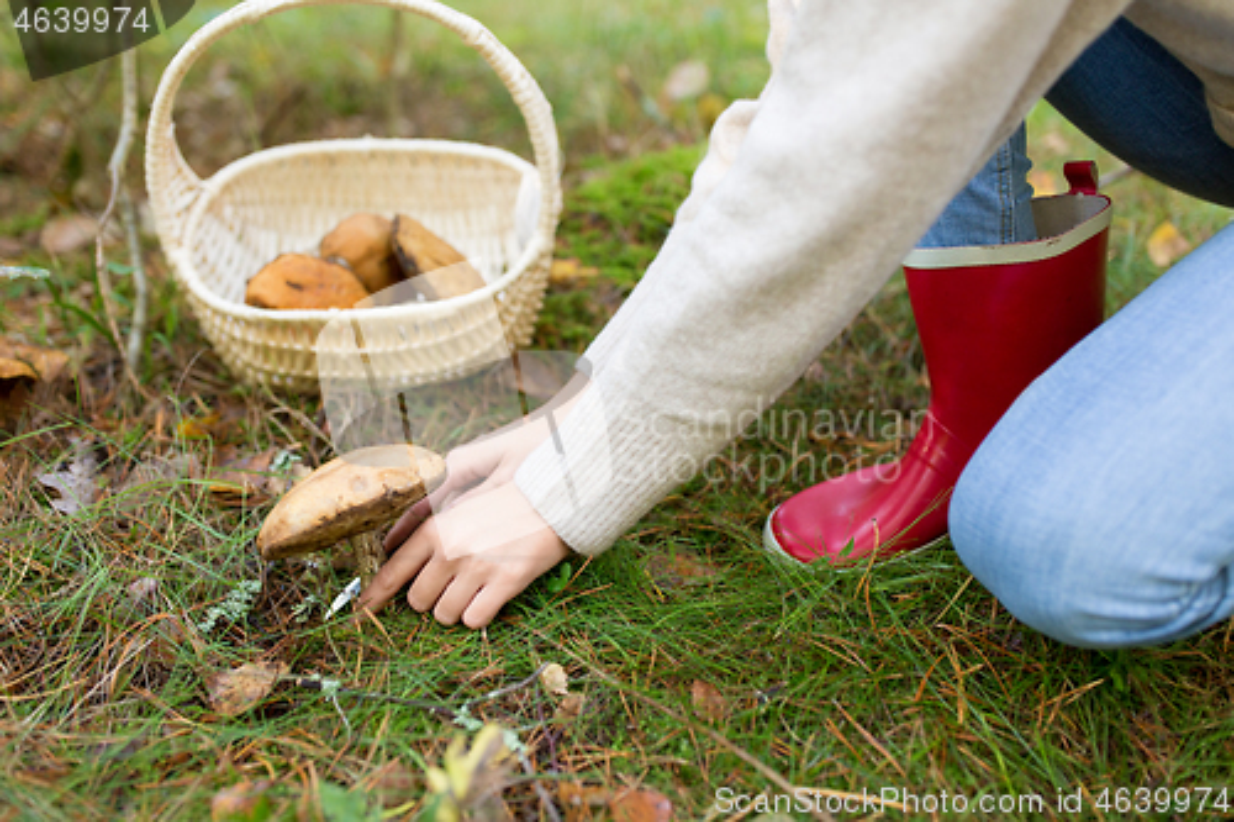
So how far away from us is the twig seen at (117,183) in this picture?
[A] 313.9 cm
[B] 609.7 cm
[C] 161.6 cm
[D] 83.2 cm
D
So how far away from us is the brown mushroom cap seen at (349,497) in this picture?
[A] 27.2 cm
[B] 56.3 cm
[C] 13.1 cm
B
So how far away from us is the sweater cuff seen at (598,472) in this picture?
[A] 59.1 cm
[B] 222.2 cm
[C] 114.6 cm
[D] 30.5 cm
A
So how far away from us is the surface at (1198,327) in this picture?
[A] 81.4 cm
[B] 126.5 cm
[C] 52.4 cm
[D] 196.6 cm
C
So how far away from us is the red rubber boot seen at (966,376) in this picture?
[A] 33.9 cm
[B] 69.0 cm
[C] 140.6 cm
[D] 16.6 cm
B
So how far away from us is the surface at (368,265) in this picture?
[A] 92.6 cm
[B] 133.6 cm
A
